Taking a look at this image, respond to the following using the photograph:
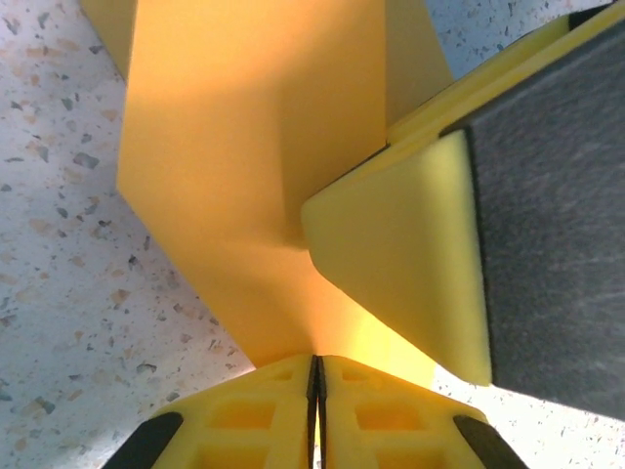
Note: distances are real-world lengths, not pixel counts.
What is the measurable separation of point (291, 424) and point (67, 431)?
63mm

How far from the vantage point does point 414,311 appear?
5.8 centimetres

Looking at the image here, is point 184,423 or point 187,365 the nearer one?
point 184,423

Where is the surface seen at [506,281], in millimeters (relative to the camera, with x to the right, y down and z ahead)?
(24, 6, 47)

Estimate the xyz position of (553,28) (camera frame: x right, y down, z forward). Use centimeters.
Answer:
(4.7, -4.0, 7.4)

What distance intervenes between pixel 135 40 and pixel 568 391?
9.0 cm

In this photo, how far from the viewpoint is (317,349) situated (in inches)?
3.69

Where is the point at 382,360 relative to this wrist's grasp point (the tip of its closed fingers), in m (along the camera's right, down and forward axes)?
(0.018, 0.001, 0.013)

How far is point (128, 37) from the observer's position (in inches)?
3.28

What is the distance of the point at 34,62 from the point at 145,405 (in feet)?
0.27

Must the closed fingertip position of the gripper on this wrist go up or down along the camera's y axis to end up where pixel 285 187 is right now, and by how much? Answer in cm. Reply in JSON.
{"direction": "up", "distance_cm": 4.4}

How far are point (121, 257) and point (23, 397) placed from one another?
0.04 m

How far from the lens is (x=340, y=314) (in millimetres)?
94

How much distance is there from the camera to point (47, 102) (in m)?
0.08

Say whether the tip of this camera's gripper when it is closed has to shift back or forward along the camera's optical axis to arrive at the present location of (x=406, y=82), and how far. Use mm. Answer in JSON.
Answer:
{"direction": "forward", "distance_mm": 20}

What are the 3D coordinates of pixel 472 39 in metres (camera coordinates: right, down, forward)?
(0.057, -0.070, 0.135)

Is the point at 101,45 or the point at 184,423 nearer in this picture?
the point at 184,423

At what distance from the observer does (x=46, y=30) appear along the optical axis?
0.267 ft

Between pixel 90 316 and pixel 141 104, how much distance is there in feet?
0.17

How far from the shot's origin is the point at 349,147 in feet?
0.29

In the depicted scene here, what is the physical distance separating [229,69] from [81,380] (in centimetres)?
7.8

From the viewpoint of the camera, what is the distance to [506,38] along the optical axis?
14.3 cm

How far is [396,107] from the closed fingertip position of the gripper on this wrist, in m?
0.08

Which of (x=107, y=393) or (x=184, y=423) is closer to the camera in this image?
(x=184, y=423)

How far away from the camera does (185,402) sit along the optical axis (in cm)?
6.6
